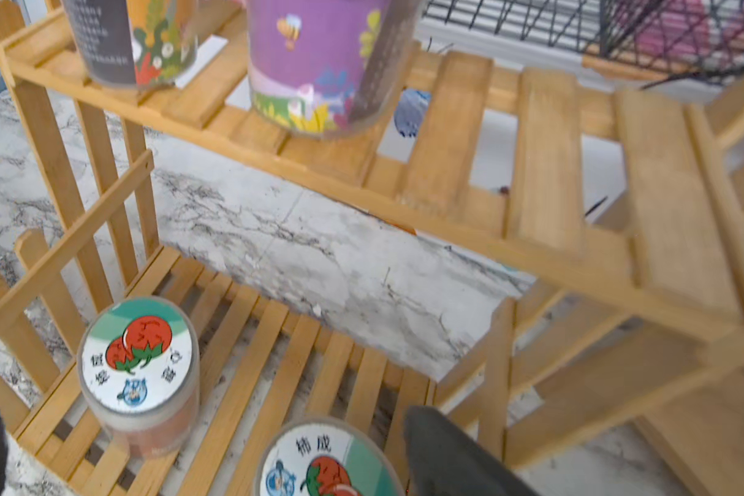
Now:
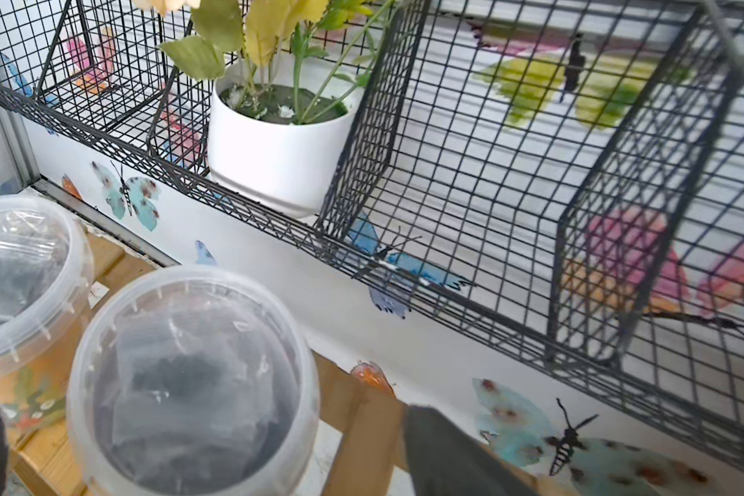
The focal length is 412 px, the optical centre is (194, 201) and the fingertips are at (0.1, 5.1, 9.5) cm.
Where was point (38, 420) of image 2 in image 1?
[157, 73]
